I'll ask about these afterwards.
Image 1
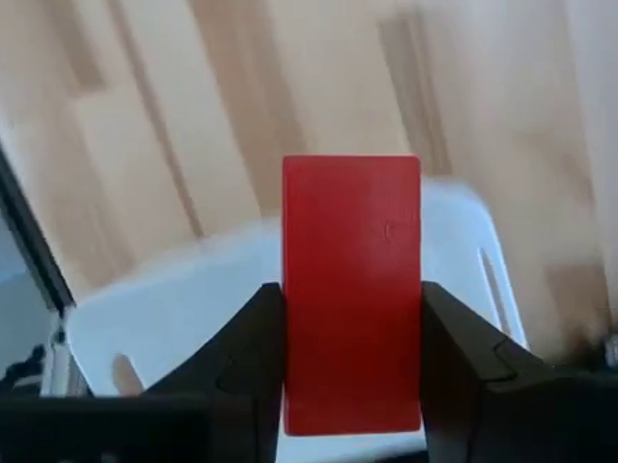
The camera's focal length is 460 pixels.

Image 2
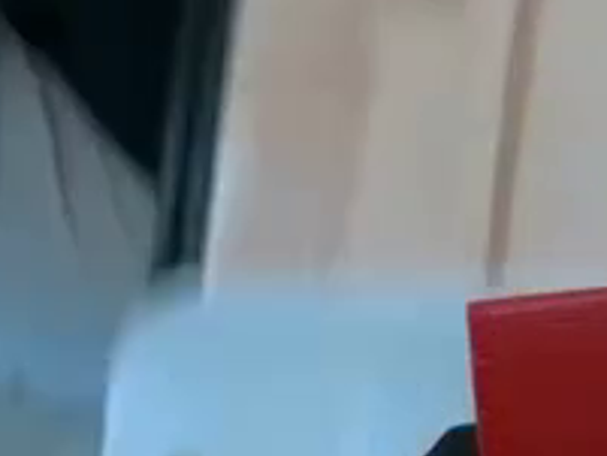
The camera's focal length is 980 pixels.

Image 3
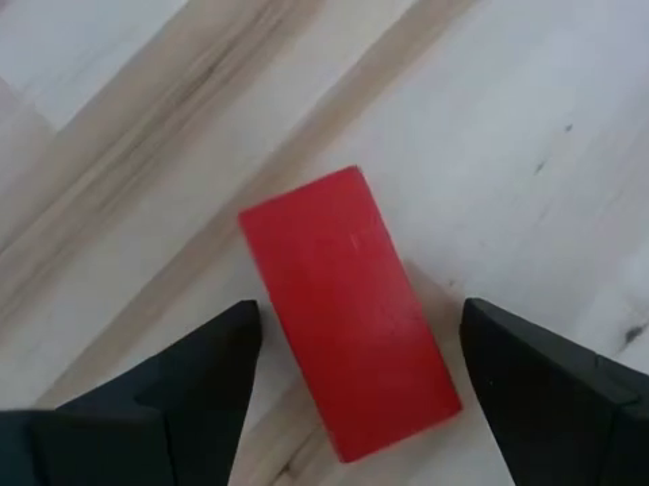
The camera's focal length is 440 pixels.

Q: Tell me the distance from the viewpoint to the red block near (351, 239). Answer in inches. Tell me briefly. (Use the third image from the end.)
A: It's 3.8 inches away.
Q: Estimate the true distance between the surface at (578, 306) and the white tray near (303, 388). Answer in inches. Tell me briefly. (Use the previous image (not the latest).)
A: Just about 5.1 inches.
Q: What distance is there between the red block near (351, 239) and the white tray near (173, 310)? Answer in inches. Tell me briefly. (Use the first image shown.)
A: Roughly 5.6 inches.
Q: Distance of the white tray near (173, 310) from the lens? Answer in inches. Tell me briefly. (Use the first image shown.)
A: Estimated at 8.4 inches.
